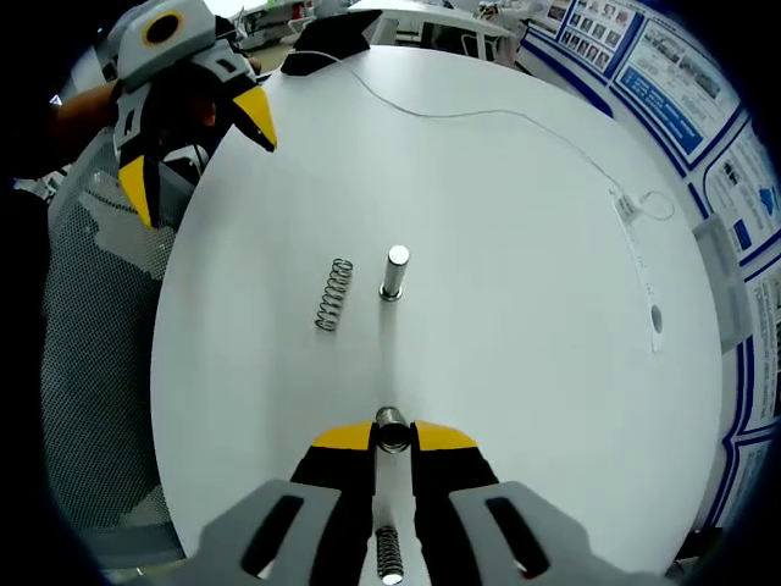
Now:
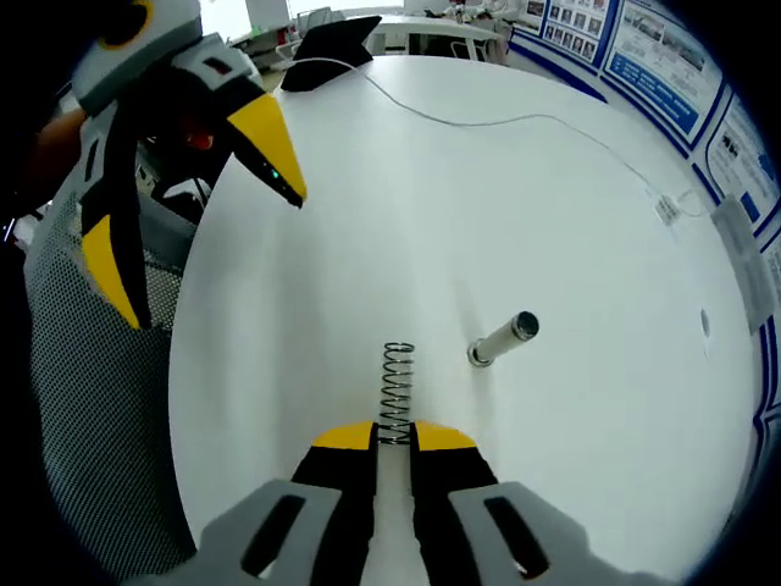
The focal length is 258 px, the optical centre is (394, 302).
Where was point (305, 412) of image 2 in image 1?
[257, 325]
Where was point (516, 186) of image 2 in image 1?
[462, 169]
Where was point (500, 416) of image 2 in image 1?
[407, 346]
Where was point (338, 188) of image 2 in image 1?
[310, 162]
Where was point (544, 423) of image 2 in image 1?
[449, 361]
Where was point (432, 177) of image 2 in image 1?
[387, 157]
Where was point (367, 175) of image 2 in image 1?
[335, 153]
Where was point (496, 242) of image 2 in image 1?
[427, 211]
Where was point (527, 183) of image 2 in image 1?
[474, 167]
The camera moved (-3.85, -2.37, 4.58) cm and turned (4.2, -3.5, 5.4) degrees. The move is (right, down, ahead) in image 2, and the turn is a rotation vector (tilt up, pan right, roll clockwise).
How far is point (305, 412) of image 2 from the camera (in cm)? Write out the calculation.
In image 1: (257, 325)
Lens distortion: too large to triangulate
Estimated depth: about 13.2 cm
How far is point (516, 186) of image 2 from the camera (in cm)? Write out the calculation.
In image 1: (462, 169)
Lens distortion: too large to triangulate
Estimated depth: about 20.0 cm
